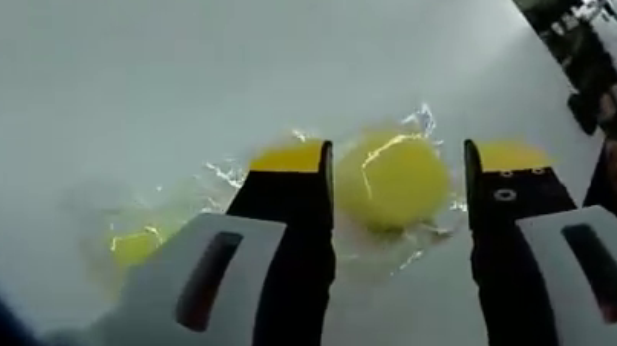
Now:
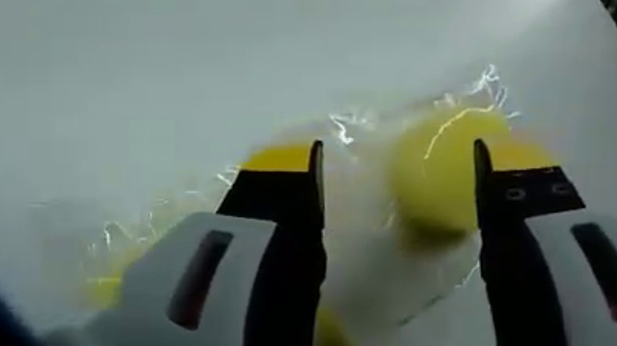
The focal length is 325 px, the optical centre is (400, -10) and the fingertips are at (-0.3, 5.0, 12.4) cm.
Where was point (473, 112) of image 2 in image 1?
[408, 138]
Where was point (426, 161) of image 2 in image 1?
[368, 180]
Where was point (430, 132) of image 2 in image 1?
[364, 154]
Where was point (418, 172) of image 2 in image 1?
[364, 189]
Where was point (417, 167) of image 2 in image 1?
[363, 185]
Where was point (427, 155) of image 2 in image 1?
[364, 175]
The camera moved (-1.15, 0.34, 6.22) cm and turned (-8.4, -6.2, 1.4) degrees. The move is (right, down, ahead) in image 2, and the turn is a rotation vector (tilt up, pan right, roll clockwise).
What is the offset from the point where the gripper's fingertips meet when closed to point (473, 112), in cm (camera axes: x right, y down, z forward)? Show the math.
Match in image 1: (408, 138)
Lens distortion: too large to triangulate
Depth ~ 17.5 cm
Right of the camera ~ 4.2 cm
Down from the camera ~ 7.0 cm
From the fingertips = (right, down, depth) - fingertips = (4.2, 7.0, 17.5) - (-0.3, 5.0, 12.4) = (4.5, 2.0, 5.1) cm
Between the fingers? no
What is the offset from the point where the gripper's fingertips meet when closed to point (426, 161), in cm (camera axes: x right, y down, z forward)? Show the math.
Match in image 1: (368, 180)
Lens distortion: too large to triangulate
Depth ~ 14.4 cm
Right of the camera ~ 1.3 cm
Down from the camera ~ 8.4 cm
From the fingertips = (right, down, depth) - fingertips = (1.3, 8.4, 14.4) - (-0.3, 5.0, 12.4) = (1.6, 3.4, 2.0) cm
Between the fingers? no
